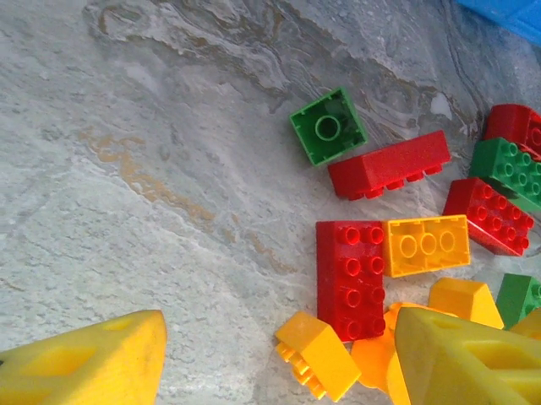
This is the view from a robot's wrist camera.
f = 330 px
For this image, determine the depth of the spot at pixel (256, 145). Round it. 18 centimeters or so.
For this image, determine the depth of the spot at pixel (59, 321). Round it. 14 centimeters or so.
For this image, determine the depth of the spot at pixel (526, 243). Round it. 23 centimeters or so.
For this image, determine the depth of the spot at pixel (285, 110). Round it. 19 centimeters or so.
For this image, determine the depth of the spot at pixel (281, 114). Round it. 19 centimeters or so.
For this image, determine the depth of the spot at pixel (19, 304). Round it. 13 centimeters or so.
